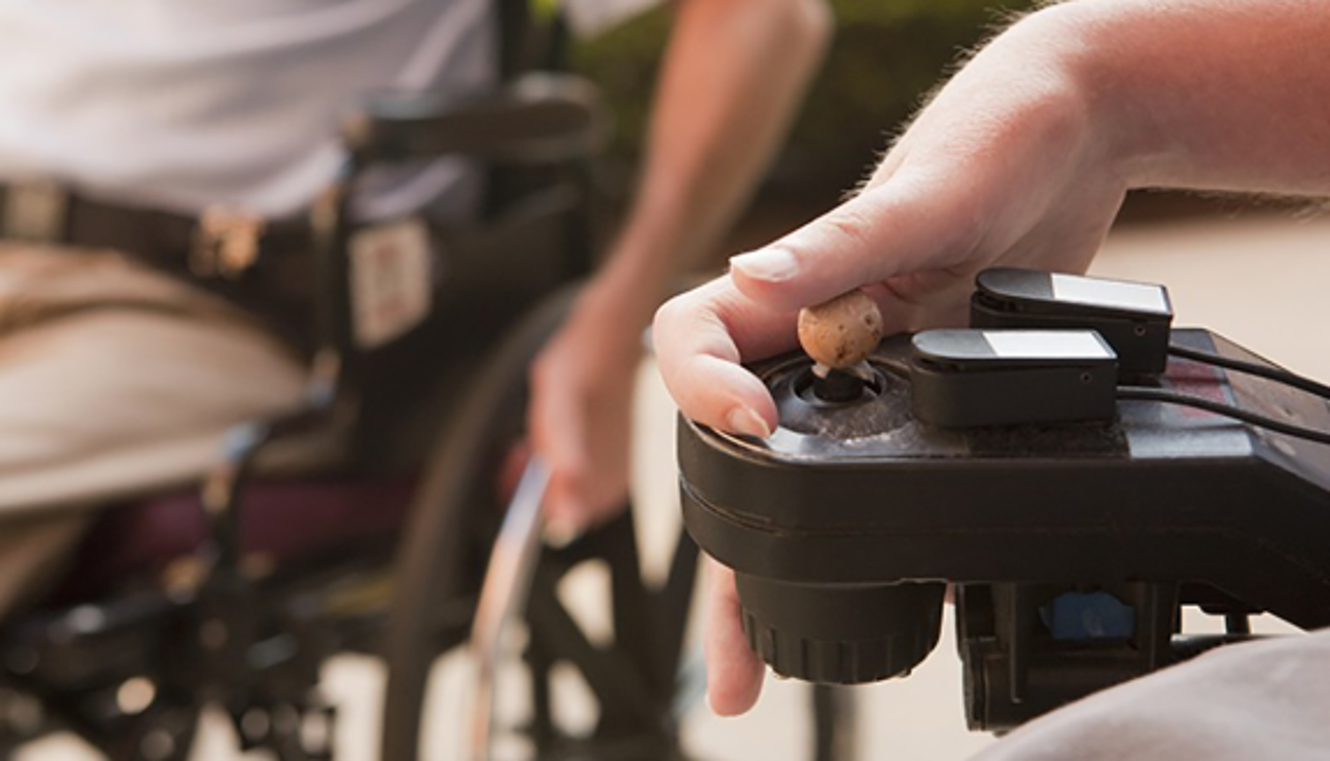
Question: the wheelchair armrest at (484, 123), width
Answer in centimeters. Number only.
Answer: 6

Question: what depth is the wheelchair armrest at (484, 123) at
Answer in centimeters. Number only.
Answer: 231

